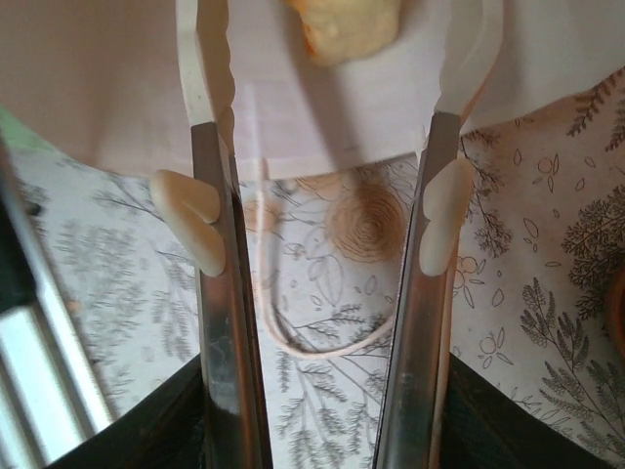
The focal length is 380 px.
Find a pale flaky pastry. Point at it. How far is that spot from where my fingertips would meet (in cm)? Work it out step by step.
Where the fingertips would meet: pixel (321, 365), depth ≈ 9.6 cm
Pale flaky pastry: pixel (344, 29), depth ≈ 17.3 cm
Ahead = object depth - fingertip depth = 17.3 - 9.6 = 7.7 cm
Right of the fingertips ≈ 1.2 cm
Down from the fingertips ≈ -12.8 cm
Distance = sqrt(ahead^2 + right^2 + down^2) = sqrt(7.7^2 + 1.2^2 + (-12.8)^2) = 15.0 cm
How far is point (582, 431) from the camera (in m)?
0.184
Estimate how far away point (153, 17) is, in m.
0.193
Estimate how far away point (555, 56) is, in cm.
18.0
